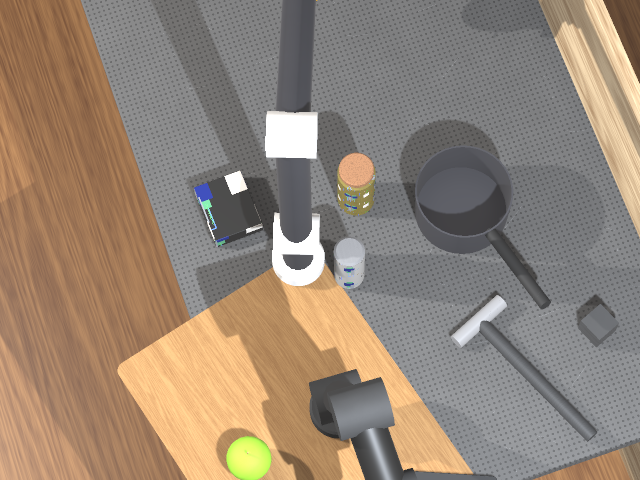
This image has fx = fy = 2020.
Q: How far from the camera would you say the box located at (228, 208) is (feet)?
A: approximately 11.7 ft
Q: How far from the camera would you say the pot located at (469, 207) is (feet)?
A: approximately 11.8 ft
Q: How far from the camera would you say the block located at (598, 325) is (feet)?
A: approximately 11.4 ft
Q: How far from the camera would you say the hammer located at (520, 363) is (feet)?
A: approximately 11.4 ft
